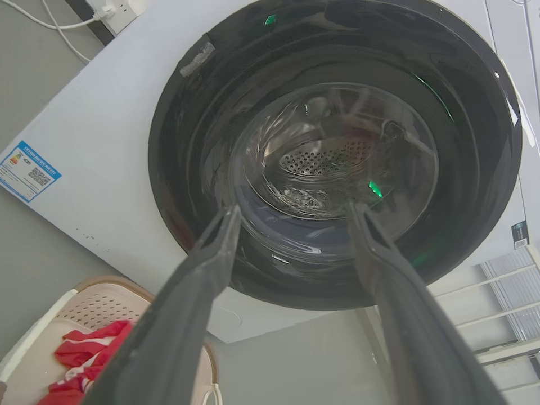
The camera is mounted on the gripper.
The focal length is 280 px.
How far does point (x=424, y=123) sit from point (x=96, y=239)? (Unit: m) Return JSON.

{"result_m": 0.590}

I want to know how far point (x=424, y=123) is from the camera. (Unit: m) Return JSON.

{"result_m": 0.334}

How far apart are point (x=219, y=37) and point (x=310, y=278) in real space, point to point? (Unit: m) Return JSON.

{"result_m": 0.394}

